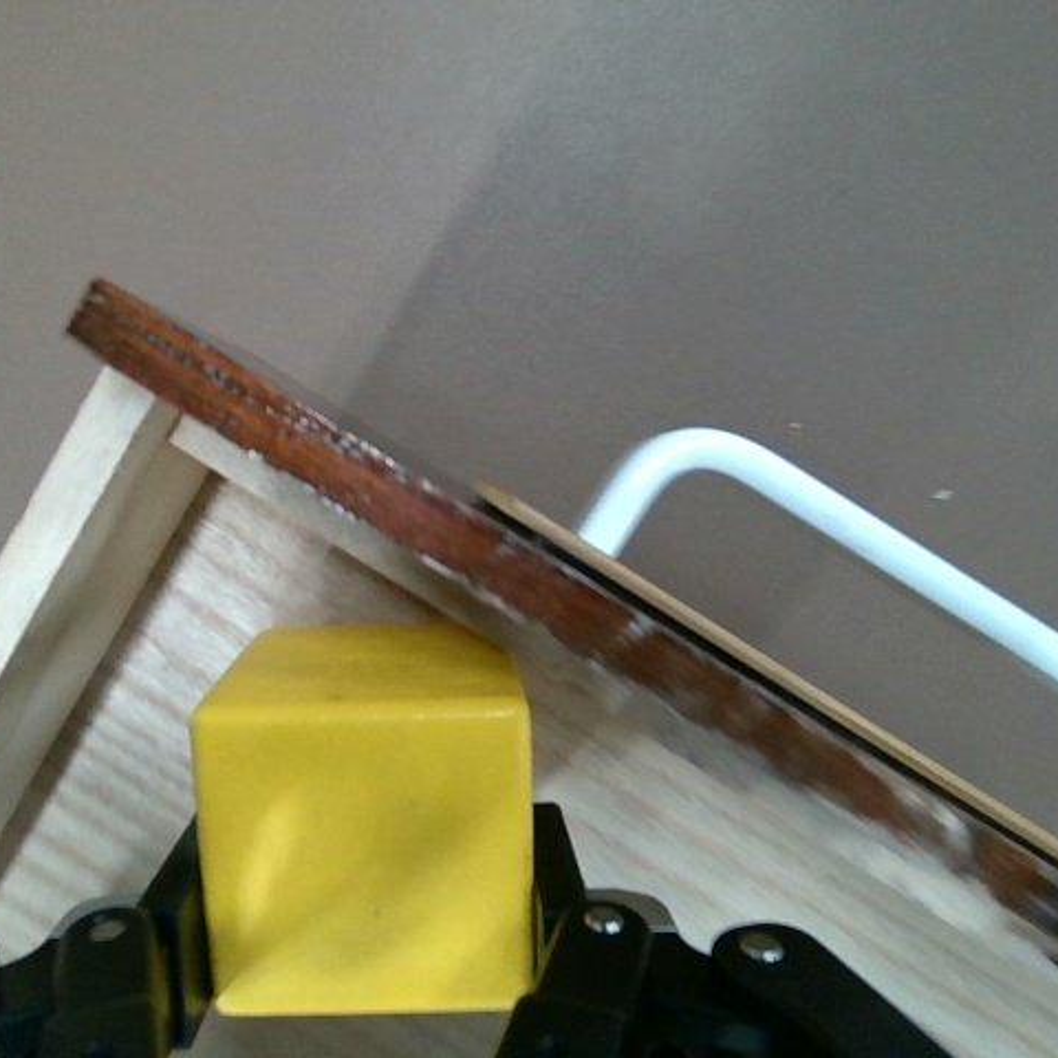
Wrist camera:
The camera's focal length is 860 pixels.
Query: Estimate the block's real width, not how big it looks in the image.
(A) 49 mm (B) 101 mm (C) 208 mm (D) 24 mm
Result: A
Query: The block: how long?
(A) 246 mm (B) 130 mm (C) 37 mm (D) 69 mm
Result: D
